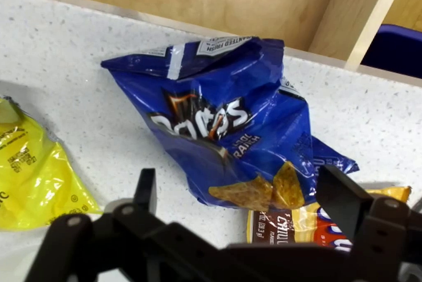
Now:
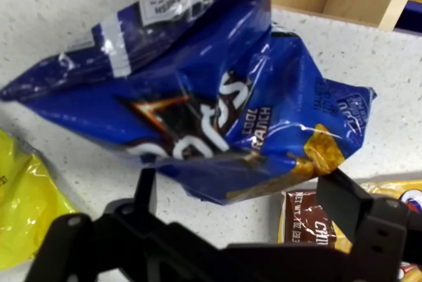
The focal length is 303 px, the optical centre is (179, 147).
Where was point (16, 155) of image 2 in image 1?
[44, 141]
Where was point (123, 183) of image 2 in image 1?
[124, 171]
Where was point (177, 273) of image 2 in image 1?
on the gripper
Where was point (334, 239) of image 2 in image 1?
[293, 232]
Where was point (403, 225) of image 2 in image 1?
on the gripper
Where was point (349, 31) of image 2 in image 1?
[306, 66]
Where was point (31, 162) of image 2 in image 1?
[55, 148]
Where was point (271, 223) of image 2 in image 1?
[244, 216]
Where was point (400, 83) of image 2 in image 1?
[350, 109]
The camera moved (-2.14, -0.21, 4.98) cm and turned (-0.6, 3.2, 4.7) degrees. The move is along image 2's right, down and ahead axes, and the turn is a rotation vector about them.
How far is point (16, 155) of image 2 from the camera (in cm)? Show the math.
In image 1: (44, 141)
Lens distortion: small
Corrected for the turn = (44, 141) rotated by (0.6, -3.2, -4.7) degrees = (23, 150)
Disparity in x = 23 - 16 = 7 px, too small to triangulate
Depth by eye: about 17.6 cm
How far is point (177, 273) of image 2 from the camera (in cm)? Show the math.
In image 1: it moves with the camera, so can't triangulate
Depth by eye: about 8.5 cm
